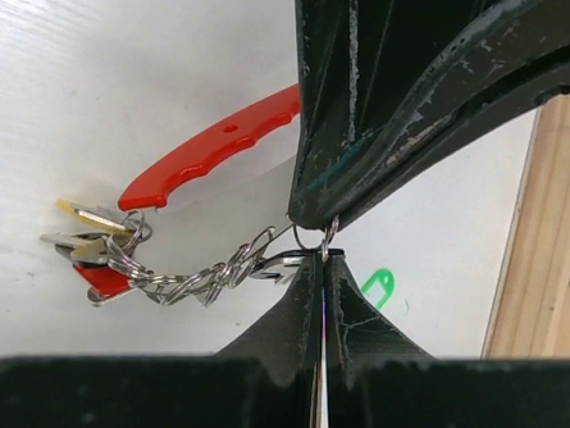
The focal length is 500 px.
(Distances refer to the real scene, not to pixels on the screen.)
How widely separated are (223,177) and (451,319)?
0.229 meters

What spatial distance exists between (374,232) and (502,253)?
0.153 m

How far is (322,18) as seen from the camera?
140 mm

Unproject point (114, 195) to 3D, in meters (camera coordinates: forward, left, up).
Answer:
(0.236, 0.077, 0.009)

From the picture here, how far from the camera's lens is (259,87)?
0.266m

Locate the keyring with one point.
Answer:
(214, 281)

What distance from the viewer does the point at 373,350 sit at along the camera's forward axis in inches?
3.11

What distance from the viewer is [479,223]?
1.272 feet

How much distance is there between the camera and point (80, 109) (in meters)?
0.223

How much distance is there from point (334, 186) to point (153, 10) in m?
0.147

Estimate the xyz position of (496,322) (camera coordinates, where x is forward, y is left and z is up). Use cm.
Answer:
(41.0, -18.0, -9.2)

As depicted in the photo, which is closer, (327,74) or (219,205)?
(327,74)

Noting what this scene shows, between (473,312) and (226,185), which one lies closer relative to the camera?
(226,185)

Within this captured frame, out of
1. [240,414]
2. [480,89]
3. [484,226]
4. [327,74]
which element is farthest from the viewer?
[484,226]

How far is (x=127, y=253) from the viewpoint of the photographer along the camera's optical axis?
0.762 feet

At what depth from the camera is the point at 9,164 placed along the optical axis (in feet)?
0.698

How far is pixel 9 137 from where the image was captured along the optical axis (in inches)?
8.32

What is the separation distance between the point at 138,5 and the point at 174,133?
59 mm
